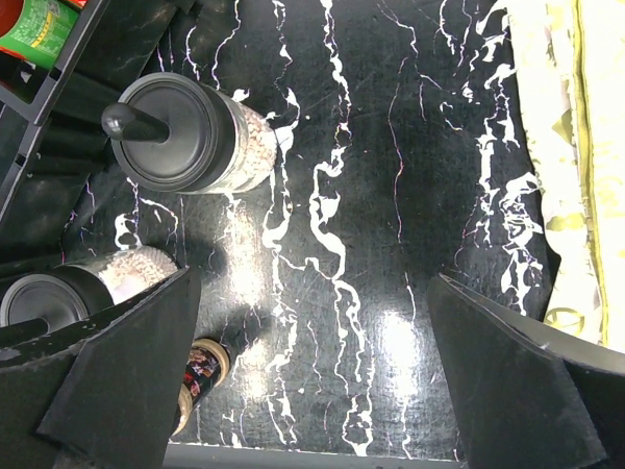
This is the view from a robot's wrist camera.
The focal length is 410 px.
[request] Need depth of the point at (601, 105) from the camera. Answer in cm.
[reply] 22.8 centimeters
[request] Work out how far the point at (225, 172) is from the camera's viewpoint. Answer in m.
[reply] 0.231 meters
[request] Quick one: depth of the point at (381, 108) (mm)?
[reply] 293 millimeters
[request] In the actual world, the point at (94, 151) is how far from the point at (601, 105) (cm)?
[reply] 35.3 centimeters
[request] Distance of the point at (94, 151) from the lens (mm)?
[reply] 325 millimeters
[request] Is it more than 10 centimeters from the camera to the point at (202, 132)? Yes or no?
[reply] yes
